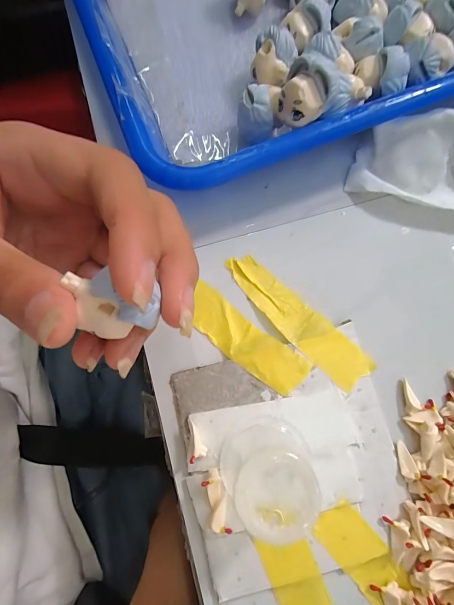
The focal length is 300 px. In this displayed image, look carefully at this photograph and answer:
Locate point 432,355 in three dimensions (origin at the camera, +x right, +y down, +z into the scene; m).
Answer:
(0.100, 0.026, 0.146)

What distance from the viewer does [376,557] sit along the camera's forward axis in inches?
4.91

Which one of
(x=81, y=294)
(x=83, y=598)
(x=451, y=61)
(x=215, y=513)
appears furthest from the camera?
(x=83, y=598)

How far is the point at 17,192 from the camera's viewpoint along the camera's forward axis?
10.0 centimetres

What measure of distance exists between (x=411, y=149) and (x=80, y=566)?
358mm

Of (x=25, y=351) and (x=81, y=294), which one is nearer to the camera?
(x=81, y=294)

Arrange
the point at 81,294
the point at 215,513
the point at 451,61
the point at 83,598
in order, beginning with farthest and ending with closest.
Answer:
the point at 83,598 → the point at 451,61 → the point at 215,513 → the point at 81,294

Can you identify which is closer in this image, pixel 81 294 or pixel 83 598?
pixel 81 294

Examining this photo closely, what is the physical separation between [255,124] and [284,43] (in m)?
0.044

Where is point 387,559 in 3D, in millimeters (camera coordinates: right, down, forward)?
(66, 106, 125)

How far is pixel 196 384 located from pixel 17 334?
0.651 ft

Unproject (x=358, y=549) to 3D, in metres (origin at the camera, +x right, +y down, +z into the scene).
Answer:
(0.054, 0.102, 0.125)

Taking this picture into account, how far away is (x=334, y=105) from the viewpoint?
14.5 centimetres

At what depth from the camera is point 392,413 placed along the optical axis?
0.139 metres

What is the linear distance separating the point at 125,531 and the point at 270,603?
17.9 cm

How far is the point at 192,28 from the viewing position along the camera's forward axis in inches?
6.96

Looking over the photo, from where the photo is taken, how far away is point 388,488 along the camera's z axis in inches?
5.12

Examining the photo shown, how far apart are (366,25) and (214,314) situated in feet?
0.530

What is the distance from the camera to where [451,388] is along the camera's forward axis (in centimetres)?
14.0

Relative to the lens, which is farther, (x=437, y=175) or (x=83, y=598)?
(x=83, y=598)

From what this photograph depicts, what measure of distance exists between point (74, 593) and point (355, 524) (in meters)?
0.231

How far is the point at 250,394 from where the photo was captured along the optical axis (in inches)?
5.42

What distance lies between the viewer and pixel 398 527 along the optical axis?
124mm
